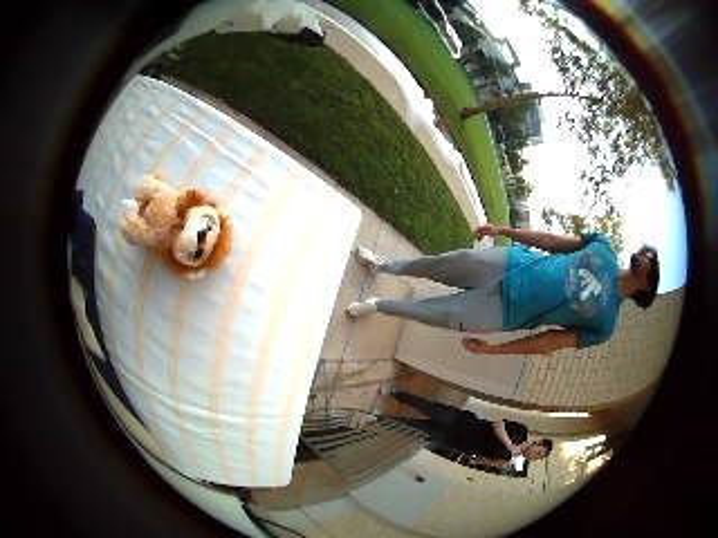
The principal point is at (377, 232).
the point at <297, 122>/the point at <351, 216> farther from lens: point at <297, 122>
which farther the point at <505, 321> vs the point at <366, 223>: point at <366, 223>
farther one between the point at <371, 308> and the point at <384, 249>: point at <384, 249>
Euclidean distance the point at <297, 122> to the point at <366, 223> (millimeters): 915
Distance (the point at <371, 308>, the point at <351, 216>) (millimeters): 901
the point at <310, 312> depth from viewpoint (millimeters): 247
